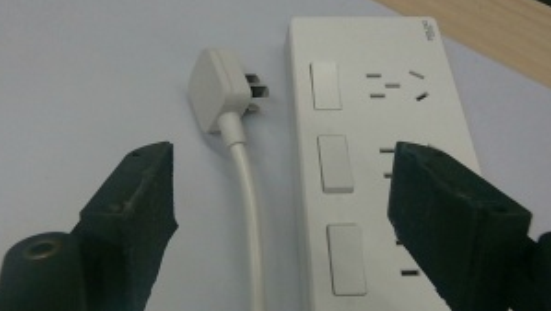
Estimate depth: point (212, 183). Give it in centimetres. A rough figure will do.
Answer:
~21 centimetres
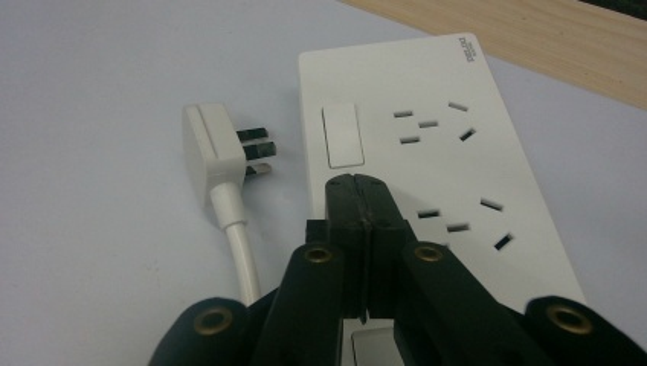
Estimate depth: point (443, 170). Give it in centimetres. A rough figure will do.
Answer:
~13 centimetres
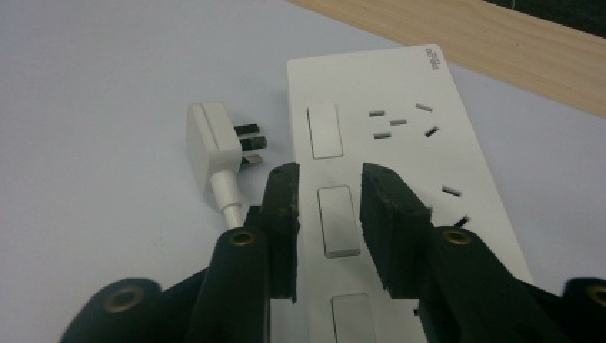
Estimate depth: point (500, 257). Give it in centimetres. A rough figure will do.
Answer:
~12 centimetres
